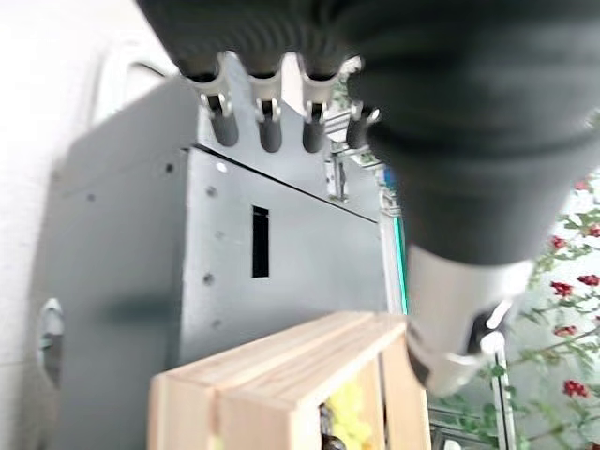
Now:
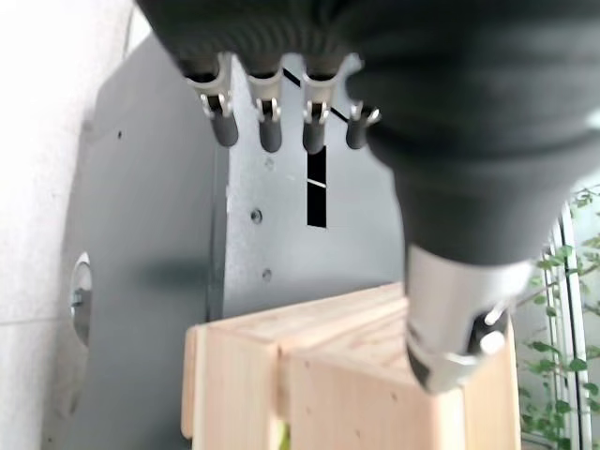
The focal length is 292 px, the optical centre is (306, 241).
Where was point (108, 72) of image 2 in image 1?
[76, 126]
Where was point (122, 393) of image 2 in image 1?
[93, 429]
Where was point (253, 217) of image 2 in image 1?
[206, 280]
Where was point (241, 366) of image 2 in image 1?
[189, 403]
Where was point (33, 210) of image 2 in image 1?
[2, 260]
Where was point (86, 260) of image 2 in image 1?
[55, 306]
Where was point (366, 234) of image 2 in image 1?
[308, 277]
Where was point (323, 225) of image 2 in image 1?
[267, 275]
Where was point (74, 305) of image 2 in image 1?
[43, 348]
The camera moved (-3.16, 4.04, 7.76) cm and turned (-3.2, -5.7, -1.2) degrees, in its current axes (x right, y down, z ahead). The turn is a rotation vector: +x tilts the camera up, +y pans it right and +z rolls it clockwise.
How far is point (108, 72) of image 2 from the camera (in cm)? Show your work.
Match in image 1: (76, 126)
Lens distortion: small
With the camera's turn undone = (76, 126) rotated by (3.2, 5.7, 1.2) degrees = (118, 111)
Shift in y = 111 − 72 = 39 px
Pixels from centre = 111 − 241 = -130 px
Depth = (focal length × move down − pixels from centre × move ahead) ÷ shift = (292 × 4.04 − (-130) × 7.76) ÷ 39 = (1179.68 − (-1008.8)) ÷ 39 = 2188.48 ÷ 39 = 56.1 cm
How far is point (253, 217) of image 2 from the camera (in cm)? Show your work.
Match in image 1: (206, 280)
Lens distortion: small
With the camera's turn undone = (206, 280) rotated by (3.2, 5.7, 1.2) degrees = (237, 261)
Shift in y = 261 − 217 = 44 px
Pixels from centre = 261 − 241 = 20 px
Depth = (focal length × move down − pixels from centre × move ahead) ÷ shift = (292 × 4.04 − 20 × 7.76) ÷ 44 = (1179.68 − 155.2) ÷ 44 = 1024.48 ÷ 44 = 23.3 cm
